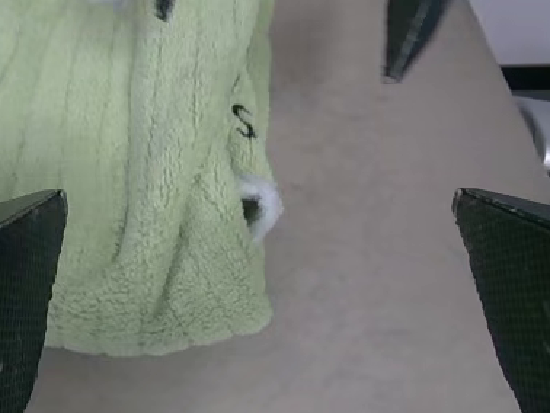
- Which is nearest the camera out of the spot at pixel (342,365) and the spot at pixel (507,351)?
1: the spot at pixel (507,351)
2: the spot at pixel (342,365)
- 1
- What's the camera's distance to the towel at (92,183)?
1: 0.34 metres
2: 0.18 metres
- 2
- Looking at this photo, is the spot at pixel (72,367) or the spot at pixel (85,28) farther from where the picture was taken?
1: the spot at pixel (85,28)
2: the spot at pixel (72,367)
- 1
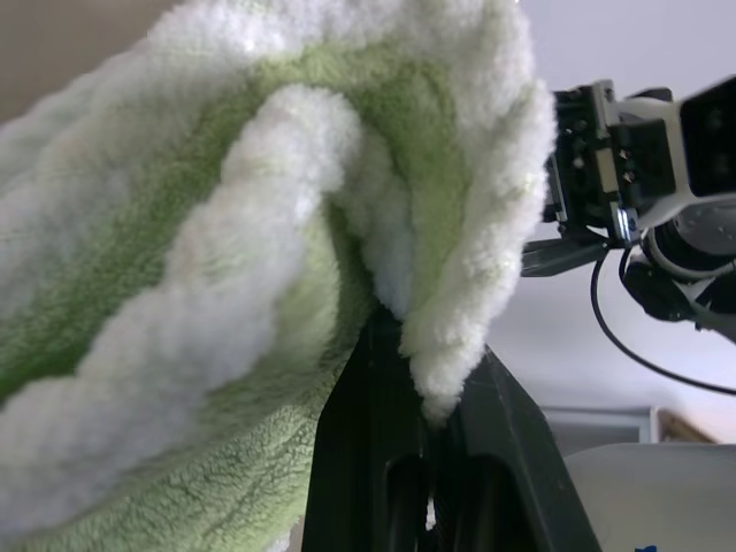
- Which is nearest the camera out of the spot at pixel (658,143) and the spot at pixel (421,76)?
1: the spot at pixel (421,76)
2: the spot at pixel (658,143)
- 1
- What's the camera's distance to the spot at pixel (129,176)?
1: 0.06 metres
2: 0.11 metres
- 1
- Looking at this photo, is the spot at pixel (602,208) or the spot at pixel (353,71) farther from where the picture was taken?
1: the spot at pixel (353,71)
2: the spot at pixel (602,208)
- 2
